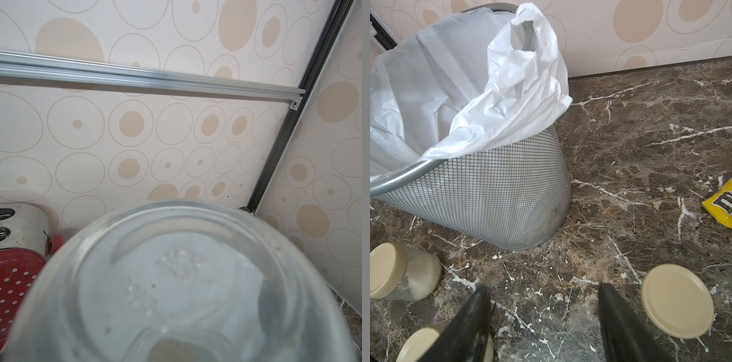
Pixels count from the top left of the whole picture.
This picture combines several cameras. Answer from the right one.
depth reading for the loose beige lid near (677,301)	10.8 inches
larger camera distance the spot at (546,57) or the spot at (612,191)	The spot at (612,191)
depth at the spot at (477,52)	11.8 inches
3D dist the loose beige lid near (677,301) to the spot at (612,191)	7.1 inches
